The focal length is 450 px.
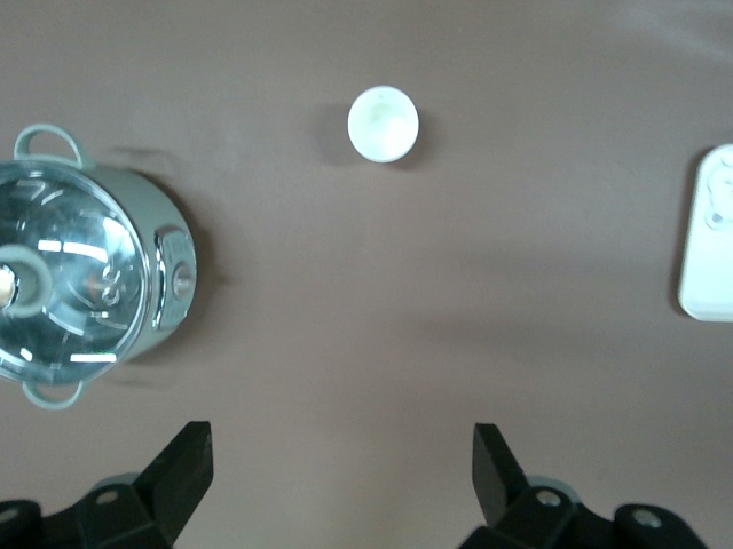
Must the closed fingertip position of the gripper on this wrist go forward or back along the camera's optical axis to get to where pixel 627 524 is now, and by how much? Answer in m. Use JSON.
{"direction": "back", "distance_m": 0.071}

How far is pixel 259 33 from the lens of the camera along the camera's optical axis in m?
0.546

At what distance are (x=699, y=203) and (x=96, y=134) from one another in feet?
2.550

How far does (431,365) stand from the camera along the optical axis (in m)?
0.607

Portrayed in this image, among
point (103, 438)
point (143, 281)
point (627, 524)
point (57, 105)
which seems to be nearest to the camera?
point (627, 524)

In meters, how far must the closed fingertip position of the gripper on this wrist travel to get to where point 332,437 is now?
0.493

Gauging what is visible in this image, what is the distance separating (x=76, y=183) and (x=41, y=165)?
1.54 inches

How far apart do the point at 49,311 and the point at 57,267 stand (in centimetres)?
5.6

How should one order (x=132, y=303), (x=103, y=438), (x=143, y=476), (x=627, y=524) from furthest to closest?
(x=103, y=438) → (x=132, y=303) → (x=143, y=476) → (x=627, y=524)

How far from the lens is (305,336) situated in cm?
60.6

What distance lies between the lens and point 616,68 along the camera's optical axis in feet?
1.775

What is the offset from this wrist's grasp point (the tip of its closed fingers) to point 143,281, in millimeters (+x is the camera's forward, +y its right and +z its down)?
(300, -228, -60)

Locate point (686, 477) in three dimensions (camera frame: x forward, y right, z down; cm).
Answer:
(62.3, 44.8, 28.1)

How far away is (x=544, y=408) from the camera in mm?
613

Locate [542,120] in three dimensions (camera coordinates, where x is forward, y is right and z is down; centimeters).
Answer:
(55.3, 21.6, -19.9)

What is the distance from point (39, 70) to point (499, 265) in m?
0.640

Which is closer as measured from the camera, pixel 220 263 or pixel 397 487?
pixel 220 263

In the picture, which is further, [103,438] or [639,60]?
[103,438]

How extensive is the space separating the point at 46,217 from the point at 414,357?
48.4cm

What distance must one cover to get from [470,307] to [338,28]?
15.38 inches

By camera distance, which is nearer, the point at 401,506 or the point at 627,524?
the point at 627,524

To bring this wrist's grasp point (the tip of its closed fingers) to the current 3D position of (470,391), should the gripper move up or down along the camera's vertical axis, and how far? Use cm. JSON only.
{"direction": "down", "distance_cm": 9.3}

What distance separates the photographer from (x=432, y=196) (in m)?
0.572

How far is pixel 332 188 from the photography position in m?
0.574

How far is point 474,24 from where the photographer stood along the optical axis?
53.8 cm

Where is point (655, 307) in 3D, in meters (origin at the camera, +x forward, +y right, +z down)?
(0.586, 0.380, 0.037)

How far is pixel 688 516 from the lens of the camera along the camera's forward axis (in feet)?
2.075
